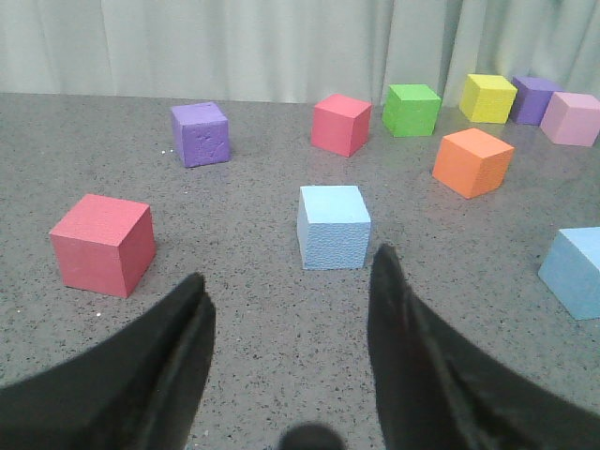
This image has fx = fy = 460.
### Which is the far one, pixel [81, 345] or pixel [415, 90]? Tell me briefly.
It's pixel [415, 90].

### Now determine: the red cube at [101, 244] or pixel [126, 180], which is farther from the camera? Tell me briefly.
Pixel [126, 180], by depth.

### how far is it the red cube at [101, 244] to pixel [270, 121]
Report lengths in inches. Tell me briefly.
The distance is about 15.2 inches.

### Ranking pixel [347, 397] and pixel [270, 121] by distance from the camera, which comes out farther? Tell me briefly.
Pixel [270, 121] is farther.

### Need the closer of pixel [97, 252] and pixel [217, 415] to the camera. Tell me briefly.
pixel [217, 415]

